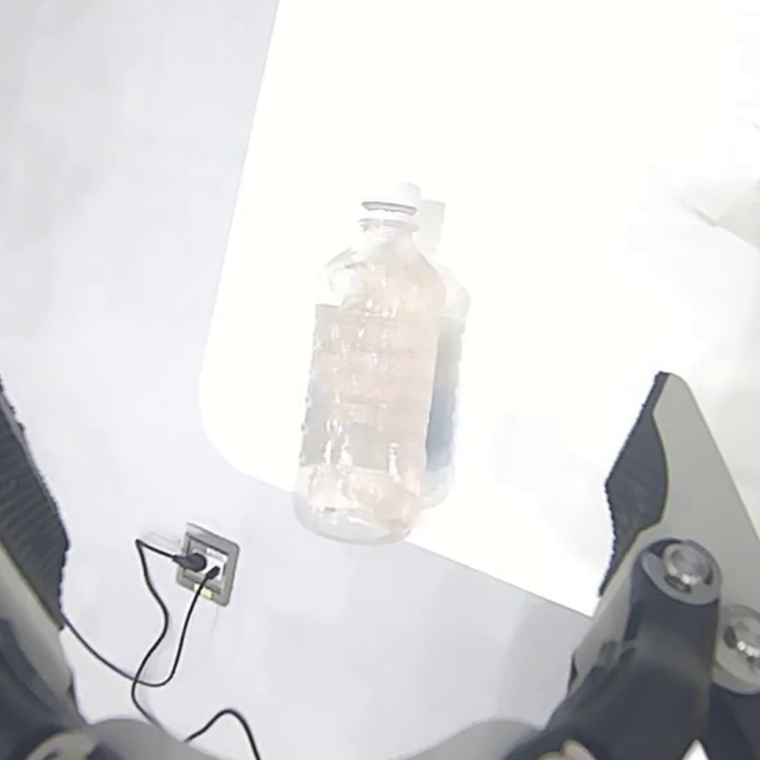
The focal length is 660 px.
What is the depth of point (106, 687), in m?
1.27
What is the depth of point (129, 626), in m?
1.24
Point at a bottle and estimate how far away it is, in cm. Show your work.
Location: (380, 297)
Endpoints: (352, 541), (393, 188)
Span in the image = sqrt((393 - 352)^2 + (541 - 188)^2) = 355 px
True span ≈ 18.6 cm
Depth = focal length * true span / span in the image = 660 * 18.6 / 355 = 34.6 cm
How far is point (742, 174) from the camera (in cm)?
29.5
